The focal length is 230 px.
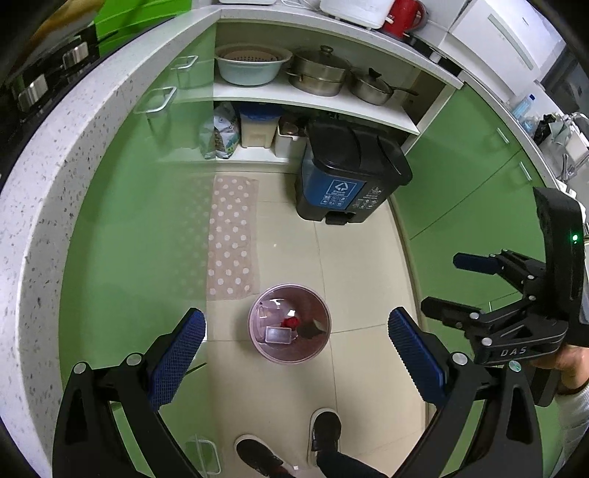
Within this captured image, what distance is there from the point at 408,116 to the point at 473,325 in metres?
1.22

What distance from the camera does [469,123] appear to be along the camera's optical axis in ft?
1.86

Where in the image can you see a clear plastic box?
[277, 335]

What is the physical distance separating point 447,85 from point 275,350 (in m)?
1.22

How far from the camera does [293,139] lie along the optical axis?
2.969 ft

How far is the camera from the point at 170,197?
33.9 cm

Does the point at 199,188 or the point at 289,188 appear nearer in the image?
the point at 199,188

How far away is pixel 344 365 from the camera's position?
793 millimetres

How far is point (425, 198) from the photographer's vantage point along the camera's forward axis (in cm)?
89.2

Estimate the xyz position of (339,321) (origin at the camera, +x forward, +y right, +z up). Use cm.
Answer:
(86.3, 16.8, -28.6)

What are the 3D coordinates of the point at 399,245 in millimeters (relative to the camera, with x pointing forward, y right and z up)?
(1084, 530, 22)

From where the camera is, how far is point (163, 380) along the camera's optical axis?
6.3 cm

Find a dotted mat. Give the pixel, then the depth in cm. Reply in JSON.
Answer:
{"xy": [232, 239], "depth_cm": 89.8}

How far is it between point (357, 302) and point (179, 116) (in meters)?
0.89

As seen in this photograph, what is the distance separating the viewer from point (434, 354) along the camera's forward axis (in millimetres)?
68

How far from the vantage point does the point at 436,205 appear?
2.701ft

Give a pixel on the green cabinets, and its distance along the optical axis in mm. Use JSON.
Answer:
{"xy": [140, 220], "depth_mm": 221}

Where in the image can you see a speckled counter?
[44,191]

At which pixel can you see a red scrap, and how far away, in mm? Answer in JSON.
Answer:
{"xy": [290, 322], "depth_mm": 710}

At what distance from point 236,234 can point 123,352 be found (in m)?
0.78

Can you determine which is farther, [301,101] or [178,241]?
[301,101]

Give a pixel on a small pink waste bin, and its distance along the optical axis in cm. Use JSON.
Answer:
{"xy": [288, 357], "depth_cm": 57.6}
